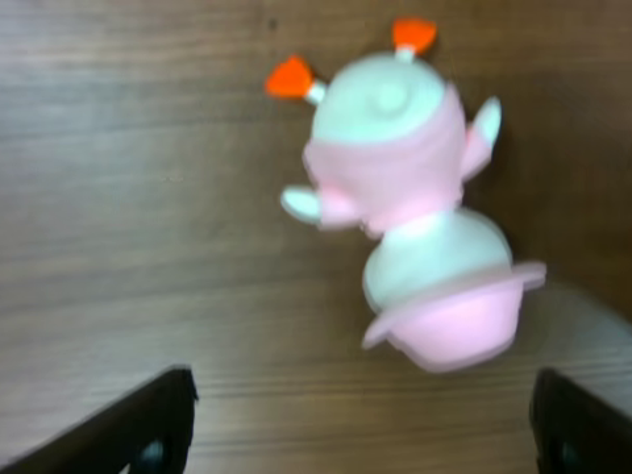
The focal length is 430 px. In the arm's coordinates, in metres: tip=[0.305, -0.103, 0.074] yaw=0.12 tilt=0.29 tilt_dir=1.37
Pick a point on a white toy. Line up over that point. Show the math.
White toy: pixel (395, 152)
Where the gripper would land: (344, 281)
Error right in the image ≈ 0.012 m
Error up in the image ≈ 0.053 m
Image right, in the arm's axes = (cos(yaw), sin(yaw)) = (cos(0.12), sin(0.12)) = (0.993, 0.120)
Image up, in the arm's axes = (-sin(yaw), cos(yaw)) = (-0.120, 0.993)
Move = error right * image right + error up * image up = 0.012 * (0.993, 0.120) + 0.053 * (-0.120, 0.993) = (0.006, 0.054) m
Goal = tip + move = (0.305, -0.103) + (0.006, 0.054) = (0.311, -0.049) m
Length of the move = sqrt(0.006^2 + 0.054^2) = 0.054 m
Lined up already (within 0.02 m)? 0.054 >= 0.02, so no
